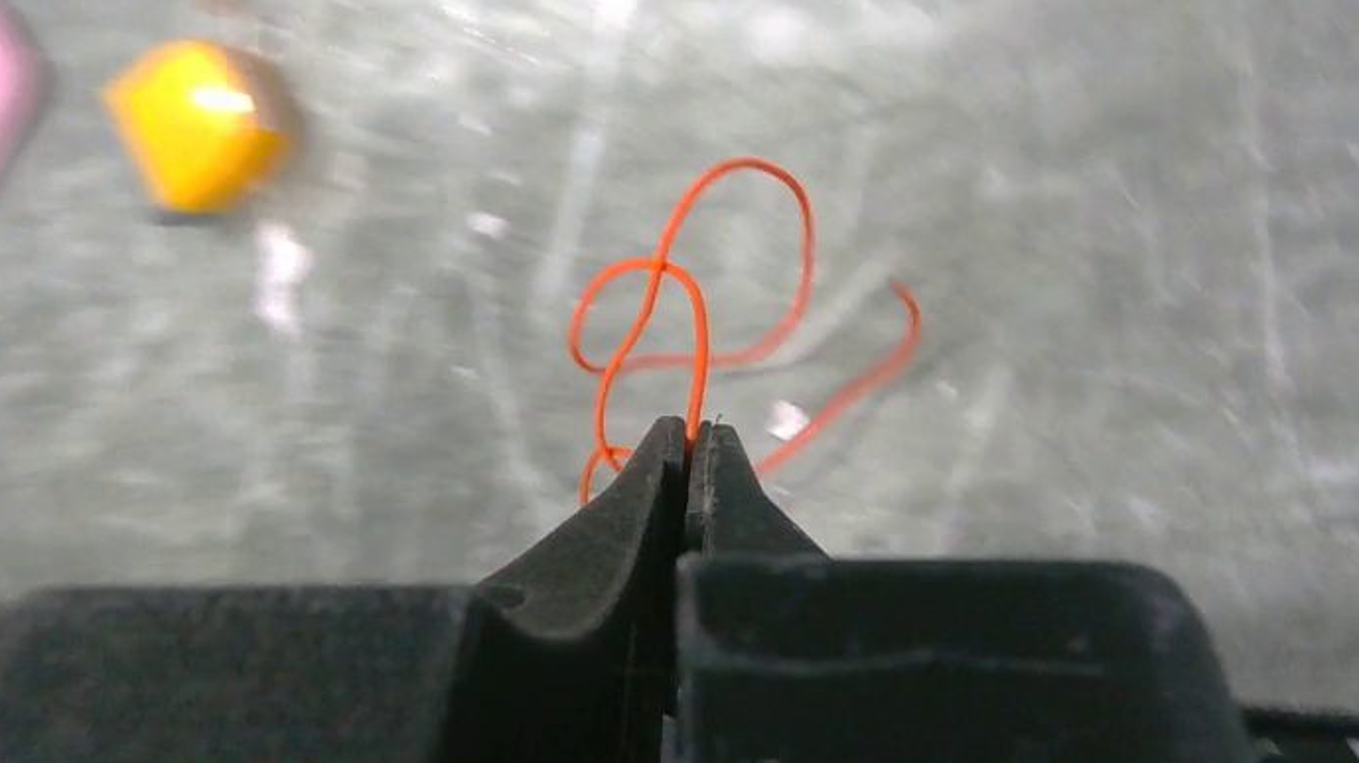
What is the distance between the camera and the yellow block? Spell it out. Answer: twenty-six centimetres
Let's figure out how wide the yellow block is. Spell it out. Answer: five centimetres
